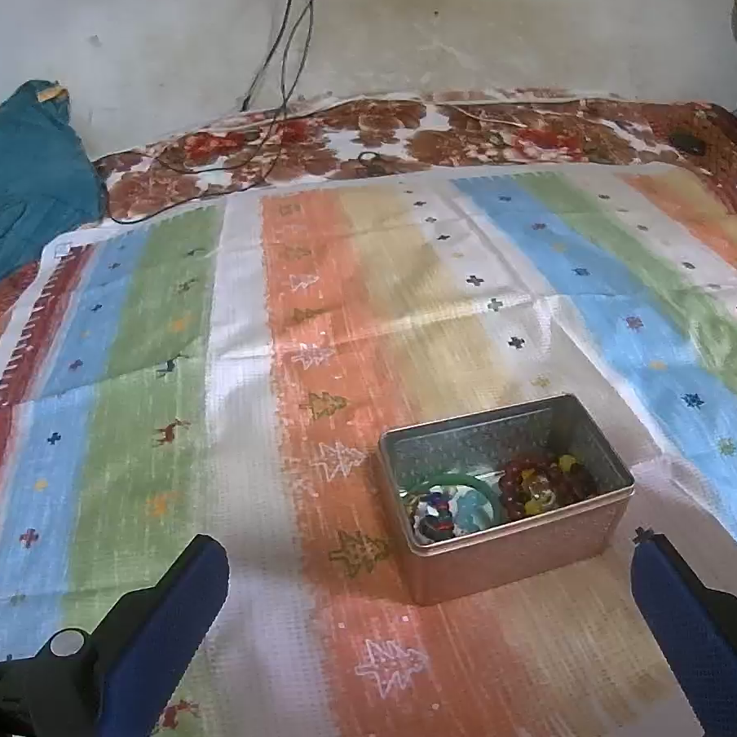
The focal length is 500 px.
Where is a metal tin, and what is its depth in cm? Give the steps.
Pixel: (476, 443)
Opposite edges: (488, 411), (530, 575)
Span in the image = √((530 − 488)² + (575 − 411)²) = 169 px
True span ≈ 11.3 cm
Depth = focal length × true span ÷ span in the image = 500 × 11.3 ÷ 169 = 33.4 cm
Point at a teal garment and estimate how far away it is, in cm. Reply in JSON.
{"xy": [33, 197], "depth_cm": 64.1}
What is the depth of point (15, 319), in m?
0.53
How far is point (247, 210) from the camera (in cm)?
69.5
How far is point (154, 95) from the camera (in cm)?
82.6
